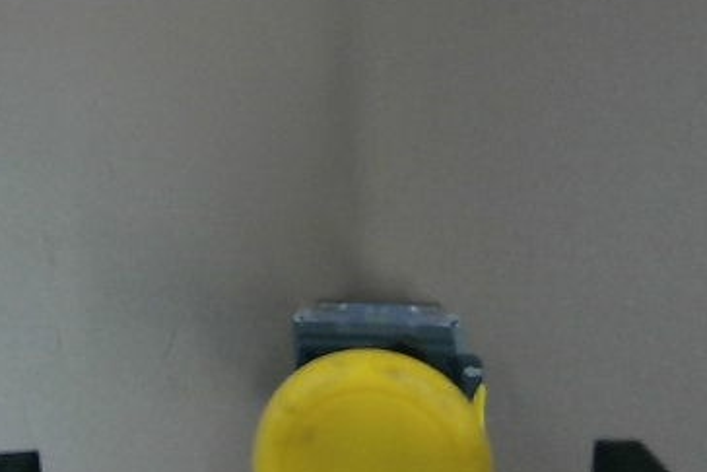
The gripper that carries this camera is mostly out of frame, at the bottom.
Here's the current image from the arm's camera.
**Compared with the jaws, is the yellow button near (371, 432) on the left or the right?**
Right.

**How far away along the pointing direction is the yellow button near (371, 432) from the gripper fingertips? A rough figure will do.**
0.02 m.

